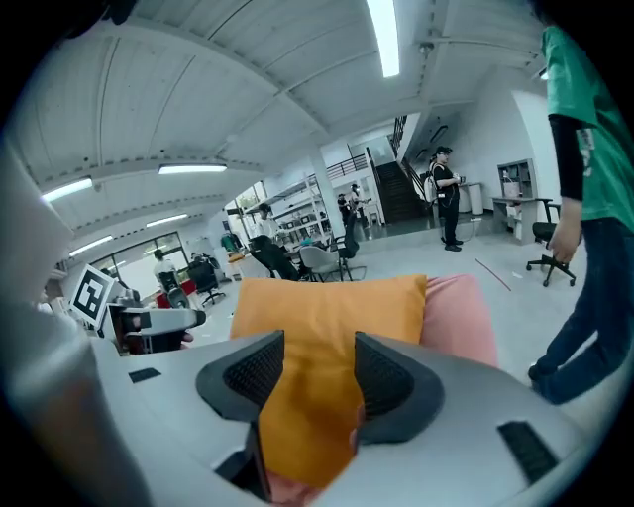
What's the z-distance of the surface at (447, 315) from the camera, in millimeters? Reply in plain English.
Looking through the camera, the surface at (447, 315) is about 199mm away.

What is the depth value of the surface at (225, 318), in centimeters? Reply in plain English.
From the lens, the surface at (225, 318) is about 231.1cm away.

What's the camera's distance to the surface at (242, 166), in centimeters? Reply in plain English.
The surface at (242, 166) is at a depth of 281.8cm.

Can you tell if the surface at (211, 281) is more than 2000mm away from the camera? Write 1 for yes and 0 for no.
1

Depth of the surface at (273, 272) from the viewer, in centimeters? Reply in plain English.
The depth of the surface at (273, 272) is 198.1cm.

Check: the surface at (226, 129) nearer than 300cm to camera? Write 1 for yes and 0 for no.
1

